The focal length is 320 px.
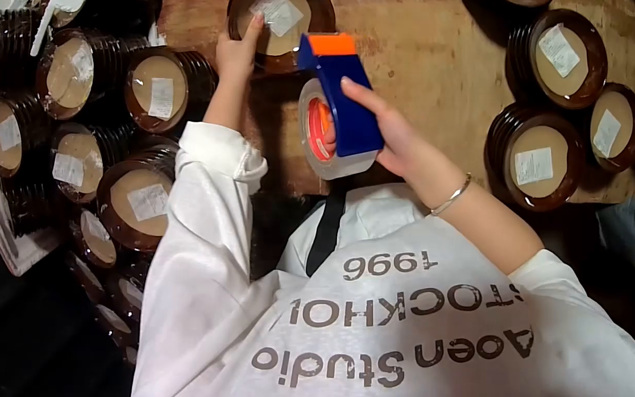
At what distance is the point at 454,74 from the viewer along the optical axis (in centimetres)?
46.2

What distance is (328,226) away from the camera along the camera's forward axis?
0.45 meters

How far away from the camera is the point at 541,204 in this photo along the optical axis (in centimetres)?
36.5

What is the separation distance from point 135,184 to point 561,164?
65.9 cm

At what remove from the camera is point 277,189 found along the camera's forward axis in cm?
60.8

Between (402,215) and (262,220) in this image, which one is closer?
(402,215)

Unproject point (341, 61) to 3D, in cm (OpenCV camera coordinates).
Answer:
(2.6, -14.8, 32.2)

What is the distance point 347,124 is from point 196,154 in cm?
15.4

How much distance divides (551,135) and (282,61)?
427 mm

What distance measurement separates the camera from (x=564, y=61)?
331 millimetres

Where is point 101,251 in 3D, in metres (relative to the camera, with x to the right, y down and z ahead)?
(-0.448, 0.121, 0.546)

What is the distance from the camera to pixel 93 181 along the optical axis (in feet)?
1.52

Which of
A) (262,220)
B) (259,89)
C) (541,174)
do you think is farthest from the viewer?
(262,220)

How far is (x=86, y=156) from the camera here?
0.45m

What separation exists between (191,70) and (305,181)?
0.29m

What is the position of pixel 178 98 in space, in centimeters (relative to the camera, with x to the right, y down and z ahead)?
(-23.7, -16.4, 48.2)

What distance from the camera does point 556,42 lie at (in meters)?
0.33

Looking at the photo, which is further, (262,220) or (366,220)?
(262,220)

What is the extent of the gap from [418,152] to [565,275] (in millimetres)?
210

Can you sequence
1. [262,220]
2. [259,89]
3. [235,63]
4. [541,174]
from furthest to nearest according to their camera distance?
[262,220], [259,89], [541,174], [235,63]

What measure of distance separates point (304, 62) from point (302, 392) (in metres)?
0.32

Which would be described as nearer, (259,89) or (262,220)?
(259,89)

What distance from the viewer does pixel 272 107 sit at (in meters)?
0.56
